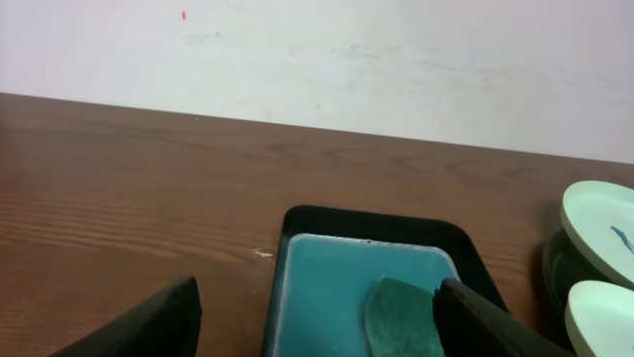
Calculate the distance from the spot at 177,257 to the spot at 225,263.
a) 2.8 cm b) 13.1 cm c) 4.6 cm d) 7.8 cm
c
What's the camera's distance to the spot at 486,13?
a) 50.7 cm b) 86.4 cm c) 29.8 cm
a
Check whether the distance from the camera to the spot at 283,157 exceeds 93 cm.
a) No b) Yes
a
